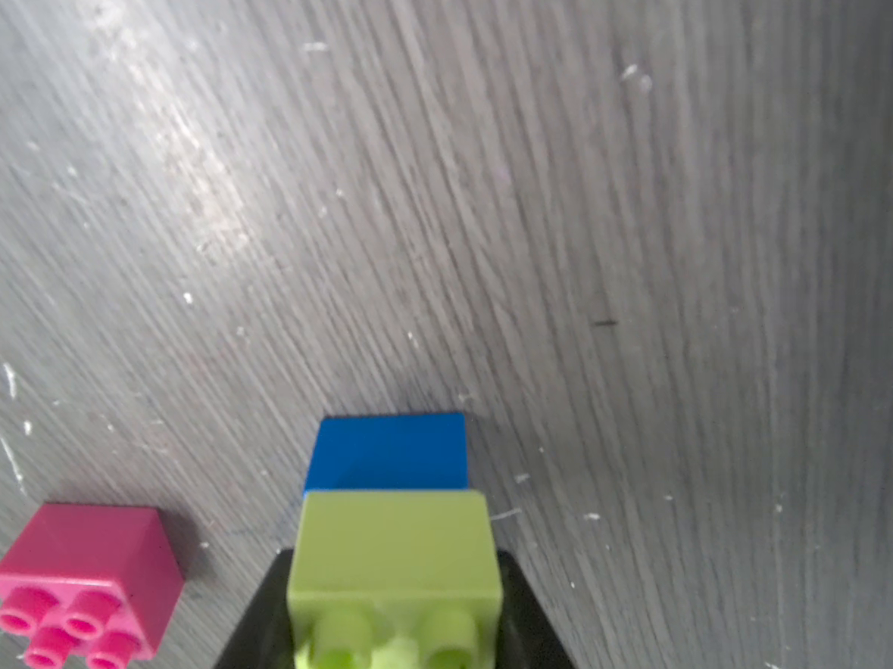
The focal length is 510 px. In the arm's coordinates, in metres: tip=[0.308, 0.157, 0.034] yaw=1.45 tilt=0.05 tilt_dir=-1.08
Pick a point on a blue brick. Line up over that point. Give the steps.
Blue brick: pixel (388, 454)
Going straight down, the gripper lands at: (411, 576)
Offset right in the image ≈ -0.005 m
Offset up in the image ≈ 0.011 m
Image right, in the arm's axes = (cos(yaw), sin(yaw)) = (cos(1.45), sin(1.45)) = (0.121, 0.993)
Image up, in the arm's axes = (-sin(yaw), cos(yaw)) = (-0.993, 0.121)
Move = offset right × image right + offset up × image up = -0.005 × (0.121, 0.993) + 0.011 × (-0.993, 0.121) = (-0.012, -0.004) m
New position = tip + move = (0.308, 0.157) + (-0.012, -0.004) = (0.296, 0.153) m
Distance to move = √((-0.012)² + (-0.004)²) = 0.013 m
Lined up before the move (within 0.02 m)? 0.013 < 0.02, so yes
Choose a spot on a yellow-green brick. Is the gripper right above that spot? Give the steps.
Yellow-green brick: pixel (391, 536)
Going straight down, the gripper lands at: (411, 576)
Offset right in the image ≈ -0.003 m
Offset up in the image ≈ 0.014 m
Image right, in the arm's axes = (cos(yaw), sin(yaw)) = (cos(1.45), sin(1.45)) = (0.121, 0.993)
Image up, in the arm's axes = (-sin(yaw), cos(yaw)) = (-0.993, 0.121)
Move = offset right × image right + offset up × image up = -0.003 × (0.121, 0.993) + 0.014 × (-0.993, 0.121) = (-0.014, -0.001) m
New position = tip + move = (0.308, 0.157) + (-0.014, -0.001) = (0.294, 0.156) m
Distance to move = √((-0.014)² + (-0.001)²) = 0.014 m
Lined up (within 0.02 m)? 0.014 < 0.02, so yes
